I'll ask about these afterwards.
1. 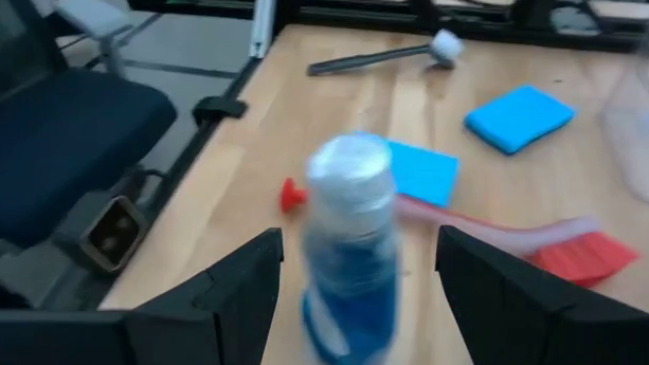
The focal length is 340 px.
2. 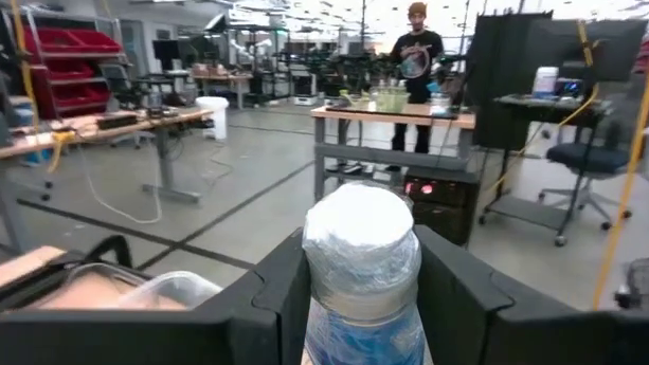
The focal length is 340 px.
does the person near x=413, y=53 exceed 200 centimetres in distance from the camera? Yep.
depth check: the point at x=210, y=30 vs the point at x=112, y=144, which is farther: The point at x=210, y=30.
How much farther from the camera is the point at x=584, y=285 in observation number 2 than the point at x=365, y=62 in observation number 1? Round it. 165 centimetres.
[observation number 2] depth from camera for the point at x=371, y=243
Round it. 8 centimetres.
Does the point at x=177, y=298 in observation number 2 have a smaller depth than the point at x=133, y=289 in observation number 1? Nope.
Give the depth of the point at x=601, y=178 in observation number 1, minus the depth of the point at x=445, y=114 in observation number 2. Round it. -209 centimetres.
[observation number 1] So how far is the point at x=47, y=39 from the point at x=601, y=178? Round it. 132 centimetres.
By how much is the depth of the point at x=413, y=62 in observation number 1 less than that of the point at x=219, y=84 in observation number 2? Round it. 551 centimetres.
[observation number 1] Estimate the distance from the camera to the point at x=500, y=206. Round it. 30 centimetres.
